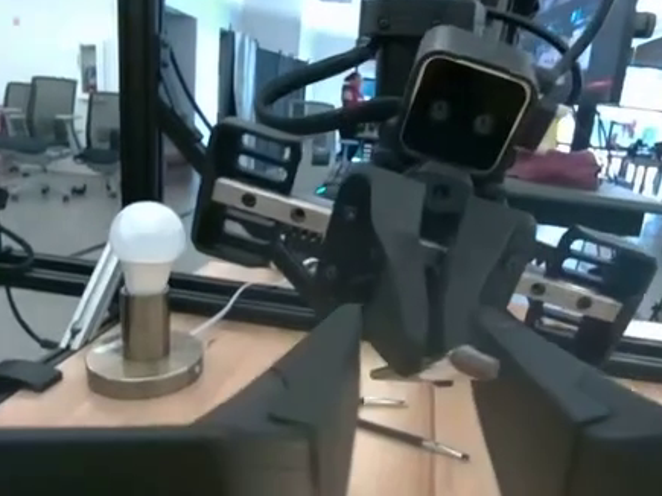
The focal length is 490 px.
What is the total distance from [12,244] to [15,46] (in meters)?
4.448

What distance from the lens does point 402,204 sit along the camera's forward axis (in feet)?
0.597

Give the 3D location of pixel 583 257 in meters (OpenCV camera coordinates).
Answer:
(0.109, 0.004, 0.204)

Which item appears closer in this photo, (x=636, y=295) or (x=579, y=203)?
(x=636, y=295)

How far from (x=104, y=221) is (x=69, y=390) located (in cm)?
385.8

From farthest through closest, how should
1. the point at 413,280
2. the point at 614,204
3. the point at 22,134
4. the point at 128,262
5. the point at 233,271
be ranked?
the point at 22,134
the point at 614,204
the point at 233,271
the point at 128,262
the point at 413,280

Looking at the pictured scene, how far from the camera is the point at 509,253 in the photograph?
7.13 inches

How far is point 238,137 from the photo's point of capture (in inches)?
8.07

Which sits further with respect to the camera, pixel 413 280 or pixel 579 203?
pixel 579 203

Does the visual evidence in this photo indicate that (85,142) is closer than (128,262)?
No

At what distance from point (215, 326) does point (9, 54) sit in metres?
4.697

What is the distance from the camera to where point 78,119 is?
169.35 inches

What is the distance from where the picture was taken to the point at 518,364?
7.6 cm

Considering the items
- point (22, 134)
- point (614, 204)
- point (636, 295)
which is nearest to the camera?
point (636, 295)

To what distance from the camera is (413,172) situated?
0.694ft

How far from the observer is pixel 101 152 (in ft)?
14.138

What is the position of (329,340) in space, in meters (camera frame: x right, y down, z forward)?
(0.000, 0.016, 0.085)

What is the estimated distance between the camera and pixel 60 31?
4.232m

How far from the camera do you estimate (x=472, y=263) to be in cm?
16.6

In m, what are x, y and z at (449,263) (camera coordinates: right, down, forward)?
(0.040, 0.005, 0.162)

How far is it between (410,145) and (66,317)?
509mm

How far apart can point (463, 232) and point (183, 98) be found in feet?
1.453

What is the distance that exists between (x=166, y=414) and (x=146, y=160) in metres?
0.264
